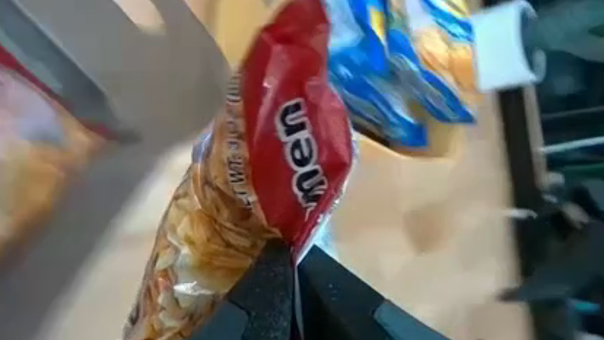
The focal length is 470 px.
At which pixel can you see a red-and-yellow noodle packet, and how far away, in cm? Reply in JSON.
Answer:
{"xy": [260, 205], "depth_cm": 10.5}

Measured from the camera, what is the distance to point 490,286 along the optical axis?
0.624 m

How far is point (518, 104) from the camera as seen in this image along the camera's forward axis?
2.372 ft

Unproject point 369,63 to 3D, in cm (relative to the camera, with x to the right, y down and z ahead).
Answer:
(3.2, -5.2, 23.8)

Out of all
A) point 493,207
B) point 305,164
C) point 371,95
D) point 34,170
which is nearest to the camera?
point 305,164

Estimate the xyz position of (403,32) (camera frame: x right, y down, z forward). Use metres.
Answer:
(0.053, -0.074, 0.263)

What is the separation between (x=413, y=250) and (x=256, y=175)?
400mm

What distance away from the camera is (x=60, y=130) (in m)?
0.215

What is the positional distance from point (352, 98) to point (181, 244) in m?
0.205

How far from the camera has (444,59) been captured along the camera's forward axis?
0.301m

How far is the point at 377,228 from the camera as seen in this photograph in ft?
1.414

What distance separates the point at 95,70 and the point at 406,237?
33.6 cm

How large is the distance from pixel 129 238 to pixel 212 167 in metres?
0.150

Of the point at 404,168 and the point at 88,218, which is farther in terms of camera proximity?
the point at 404,168

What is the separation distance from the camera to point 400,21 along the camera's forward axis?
0.263 metres

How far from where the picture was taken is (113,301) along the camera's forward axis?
0.229 meters

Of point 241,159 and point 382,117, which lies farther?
point 382,117

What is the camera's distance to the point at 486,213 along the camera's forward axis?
638 mm
